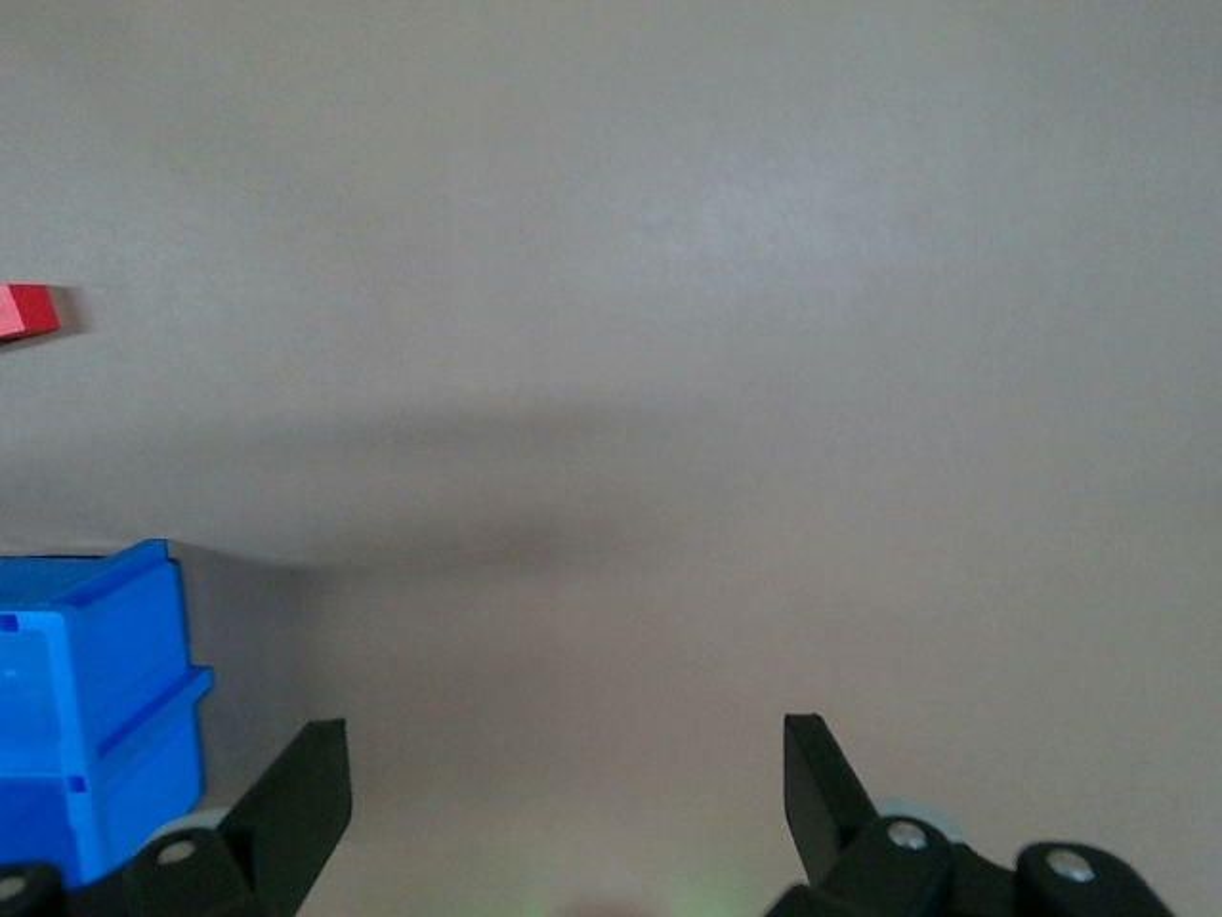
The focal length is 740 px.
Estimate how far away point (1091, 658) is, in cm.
60.2
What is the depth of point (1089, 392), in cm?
55.8
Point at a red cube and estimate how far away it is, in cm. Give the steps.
Position in the image: (27, 314)
Endpoints: (29, 285), (29, 335)
Size in pixels = 335 − 285 = 50 px
Physical size ≈ 3.9 cm
Depth = focal length × physical size / size in pixels = 740 × 3.9 / 50 = 57.7 cm
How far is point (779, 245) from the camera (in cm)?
54.6
